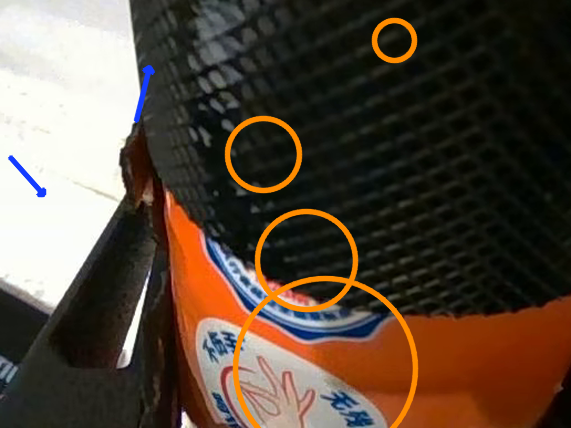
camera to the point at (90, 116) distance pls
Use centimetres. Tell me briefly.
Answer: Around 27.8 centimeters.
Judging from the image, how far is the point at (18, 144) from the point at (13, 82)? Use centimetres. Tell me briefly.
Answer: Just about 3.6 centimeters.
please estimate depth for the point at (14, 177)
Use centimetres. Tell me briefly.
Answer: Roughly 32.4 centimeters.
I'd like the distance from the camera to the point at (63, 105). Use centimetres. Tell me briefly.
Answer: Estimated at 28.4 centimeters.
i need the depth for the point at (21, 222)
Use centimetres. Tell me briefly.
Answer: Approximately 30.9 centimeters.
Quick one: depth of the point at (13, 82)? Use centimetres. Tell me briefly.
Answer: It's 29.5 centimeters away.
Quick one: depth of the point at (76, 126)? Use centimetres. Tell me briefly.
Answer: Roughly 28.6 centimeters from the viewpoint.
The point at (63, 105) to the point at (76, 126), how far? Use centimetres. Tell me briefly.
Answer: 1.0 centimeters or so.
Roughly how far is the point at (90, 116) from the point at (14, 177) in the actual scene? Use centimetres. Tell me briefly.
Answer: Close to 6.9 centimeters.
